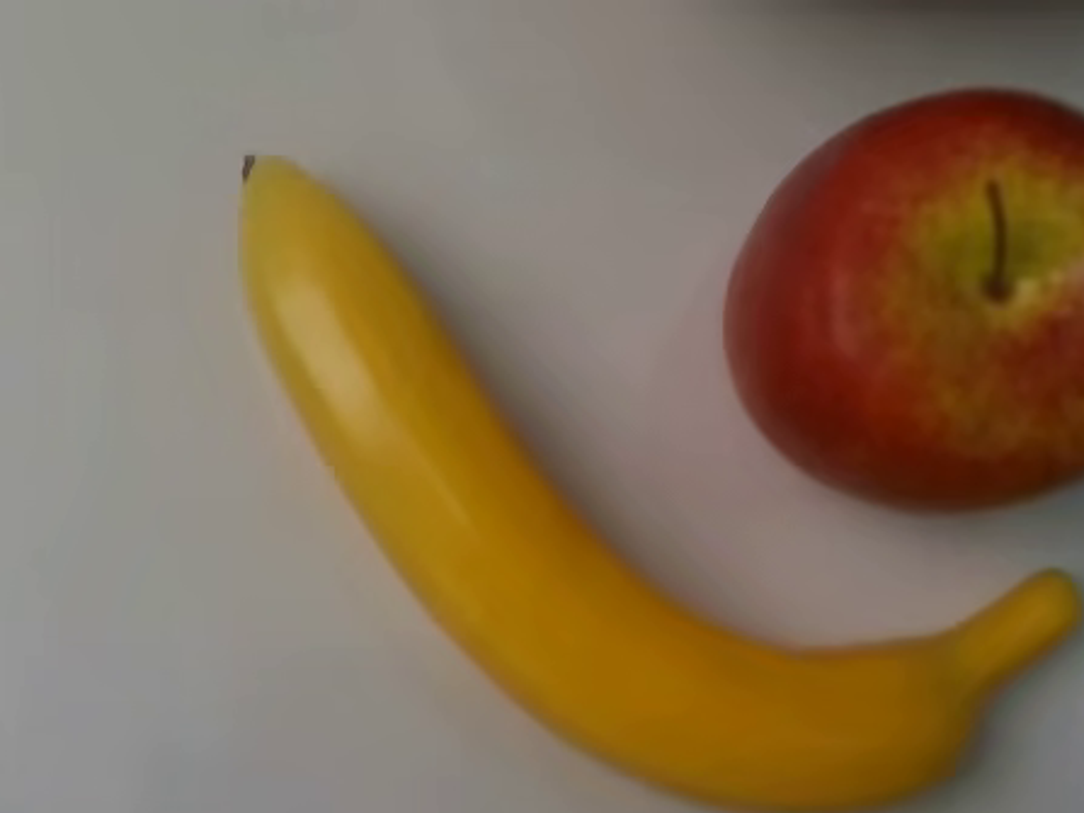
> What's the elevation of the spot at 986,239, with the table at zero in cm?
7
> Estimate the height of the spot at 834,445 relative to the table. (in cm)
5
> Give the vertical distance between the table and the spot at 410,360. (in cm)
4
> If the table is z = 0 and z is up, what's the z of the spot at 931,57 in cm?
0
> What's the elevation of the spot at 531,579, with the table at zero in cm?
4
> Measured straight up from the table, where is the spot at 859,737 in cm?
4
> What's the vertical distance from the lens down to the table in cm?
32
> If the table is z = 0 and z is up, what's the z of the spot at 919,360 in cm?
7
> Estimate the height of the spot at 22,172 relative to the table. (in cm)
0
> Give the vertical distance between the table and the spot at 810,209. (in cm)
5
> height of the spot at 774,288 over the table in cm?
5
